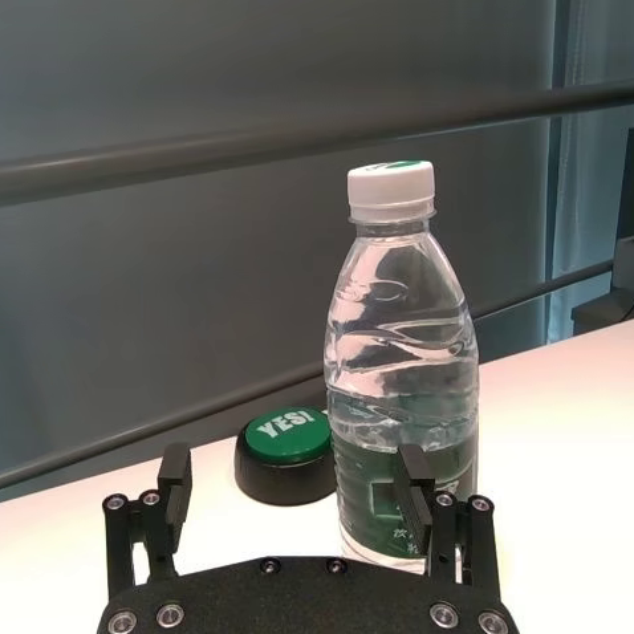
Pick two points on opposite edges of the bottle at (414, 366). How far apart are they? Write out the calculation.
Actual size ≈ 5.8 cm
Edge pixels: (325, 366), (478, 366)
Size in pixels = 478 - 325 = 153 px
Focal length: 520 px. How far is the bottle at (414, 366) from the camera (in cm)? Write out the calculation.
Depth = focal length × actual size / size in pixels = 520 × 5.8 / 153 = 19.7 cm
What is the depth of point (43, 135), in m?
0.756
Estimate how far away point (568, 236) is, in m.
1.331
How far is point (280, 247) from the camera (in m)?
0.973
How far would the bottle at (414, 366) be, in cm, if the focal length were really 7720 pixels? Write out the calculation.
Depth = focal length × actual size / size in pixels = 7720 × 5.8 / 153 = 292.7 cm
